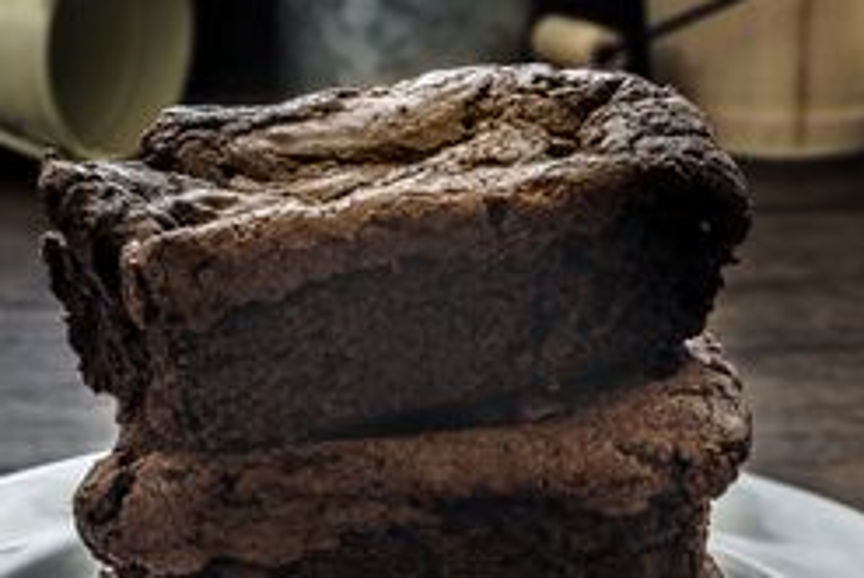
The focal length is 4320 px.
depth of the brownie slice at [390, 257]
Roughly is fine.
~0.52 m
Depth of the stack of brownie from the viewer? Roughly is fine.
~0.52 m
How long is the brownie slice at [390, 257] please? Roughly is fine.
~0.08 m
